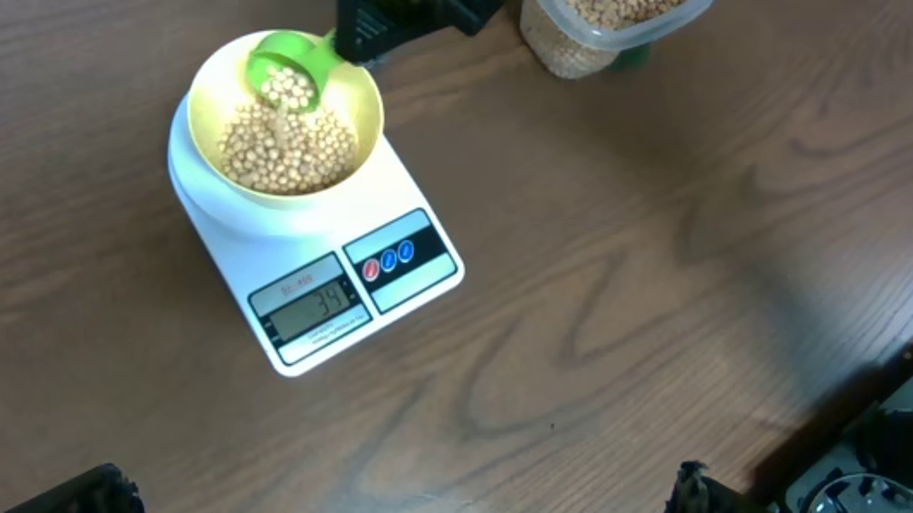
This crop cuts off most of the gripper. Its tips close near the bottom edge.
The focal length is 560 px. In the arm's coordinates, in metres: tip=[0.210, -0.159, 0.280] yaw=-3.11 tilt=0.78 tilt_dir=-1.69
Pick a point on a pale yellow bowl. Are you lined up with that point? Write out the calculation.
Pale yellow bowl: at (222, 91)
Where the gripper would land if lowered vertically: (339, 492)
Gap right in the picture ≈ -0.092 m
Gap up in the picture ≈ 0.247 m
Picture right, in the arm's axes = (cos(yaw), sin(yaw)) = (cos(-3.11), sin(-3.11)) = (-1.000, -0.032)
Picture up, in the arm's axes = (-sin(yaw), cos(yaw)) = (0.032, -1.000)
Move = gap right * picture right + gap up * picture up = -0.092 * (-1.000, -0.032) + 0.247 * (0.032, -1.000) = (0.100, -0.244) m
New position = tip + move = (0.210, -0.159) + (0.100, -0.244) = (0.310, -0.403) m
Distance to move = sqrt(0.100^2 + (-0.244)^2) = 0.264 m
Lined up (within 0.02 m)? 0.264 >= 0.02, so no
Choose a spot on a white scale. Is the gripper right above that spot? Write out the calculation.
White scale: at (332, 266)
Where the gripper would land if lowered vertically: (339, 492)
Gap right in the picture ≈ -0.014 m
Gap up in the picture ≈ 0.148 m
Picture right, in the arm's axes = (cos(yaw), sin(yaw)) = (cos(-3.11), sin(-3.11)) = (-1.000, -0.032)
Picture up, in the arm's axes = (-sin(yaw), cos(yaw)) = (0.032, -1.000)
Move = gap right * picture right + gap up * picture up = -0.014 * (-1.000, -0.032) + 0.148 * (0.032, -1.000) = (0.019, -0.148) m
New position = tip + move = (0.210, -0.159) + (0.019, -0.148) = (0.229, -0.307) m
Distance to move = sqrt(0.019^2 + (-0.148)^2) = 0.149 m
Lined up (within 0.02 m)? 0.149 >= 0.02, so no
